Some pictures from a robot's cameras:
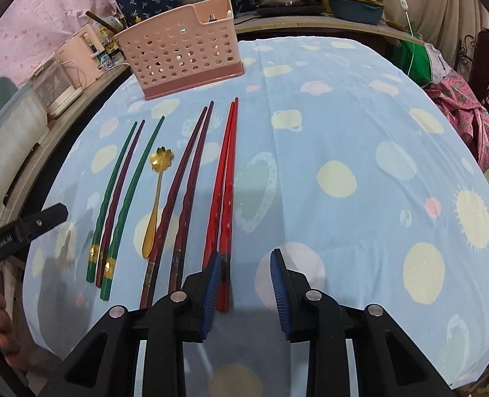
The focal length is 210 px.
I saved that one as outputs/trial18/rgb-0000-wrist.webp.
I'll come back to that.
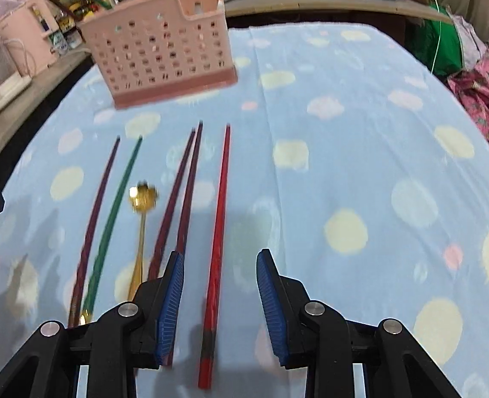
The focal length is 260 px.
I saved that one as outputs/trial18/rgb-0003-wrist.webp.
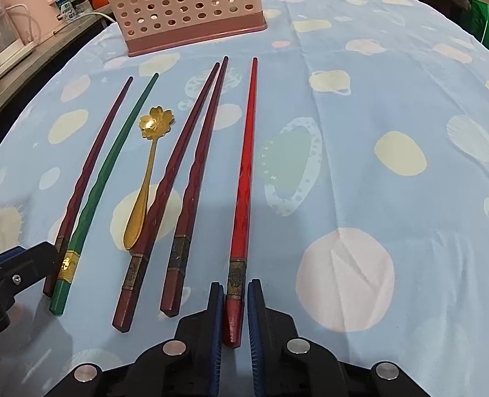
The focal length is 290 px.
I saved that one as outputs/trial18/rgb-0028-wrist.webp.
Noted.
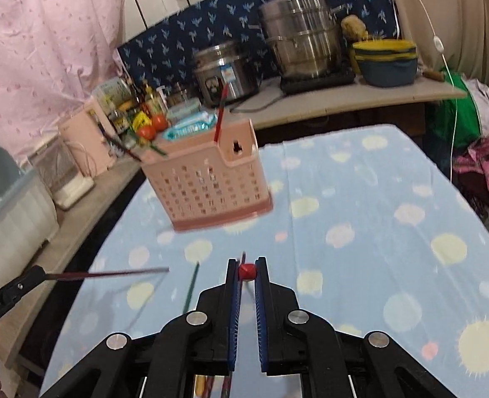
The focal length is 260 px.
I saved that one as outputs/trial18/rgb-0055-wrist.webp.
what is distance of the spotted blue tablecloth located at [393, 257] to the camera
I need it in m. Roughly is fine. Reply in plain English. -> The camera is 0.28 m from the spotted blue tablecloth located at [393, 257].
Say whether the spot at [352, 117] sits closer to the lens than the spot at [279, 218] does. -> No
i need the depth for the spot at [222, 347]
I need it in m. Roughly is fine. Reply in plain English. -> 0.07 m or so.
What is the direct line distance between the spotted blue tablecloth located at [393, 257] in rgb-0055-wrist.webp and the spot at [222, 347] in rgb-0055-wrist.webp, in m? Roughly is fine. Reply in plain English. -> Around 0.29 m.
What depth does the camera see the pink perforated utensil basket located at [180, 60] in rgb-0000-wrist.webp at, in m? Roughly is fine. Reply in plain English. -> Depth: 0.27 m.
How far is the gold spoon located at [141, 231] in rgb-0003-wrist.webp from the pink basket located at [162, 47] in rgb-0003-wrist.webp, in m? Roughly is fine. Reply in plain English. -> Roughly 0.23 m in a straight line.
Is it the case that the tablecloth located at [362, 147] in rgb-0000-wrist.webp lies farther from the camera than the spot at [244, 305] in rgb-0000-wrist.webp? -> Yes
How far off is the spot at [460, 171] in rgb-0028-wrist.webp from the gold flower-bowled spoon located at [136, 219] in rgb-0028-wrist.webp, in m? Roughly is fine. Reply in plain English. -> Estimated: 0.20 m.
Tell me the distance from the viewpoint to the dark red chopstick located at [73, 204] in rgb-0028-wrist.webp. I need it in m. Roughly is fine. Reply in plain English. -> Estimated at 0.18 m.
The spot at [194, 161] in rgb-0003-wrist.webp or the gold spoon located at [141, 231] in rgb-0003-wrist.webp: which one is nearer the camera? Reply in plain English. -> The gold spoon located at [141, 231] in rgb-0003-wrist.webp is closer to the camera.
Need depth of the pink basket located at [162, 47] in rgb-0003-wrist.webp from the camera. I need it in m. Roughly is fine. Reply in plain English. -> 0.28 m or so.
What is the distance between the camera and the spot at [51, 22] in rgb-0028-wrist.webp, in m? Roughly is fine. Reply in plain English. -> I'd say 0.56 m.
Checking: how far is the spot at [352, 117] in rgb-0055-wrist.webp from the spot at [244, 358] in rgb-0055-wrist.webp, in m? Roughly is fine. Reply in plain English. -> About 0.80 m apart.
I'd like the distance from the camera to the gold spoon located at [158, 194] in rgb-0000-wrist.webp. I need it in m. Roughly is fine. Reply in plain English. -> It's roughly 0.19 m from the lens.
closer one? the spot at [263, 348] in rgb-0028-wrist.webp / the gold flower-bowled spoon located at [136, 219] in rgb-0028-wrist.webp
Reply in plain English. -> The spot at [263, 348] in rgb-0028-wrist.webp is in front.
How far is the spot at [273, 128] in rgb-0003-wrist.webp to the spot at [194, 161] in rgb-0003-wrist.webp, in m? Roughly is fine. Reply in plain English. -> Just about 0.09 m.
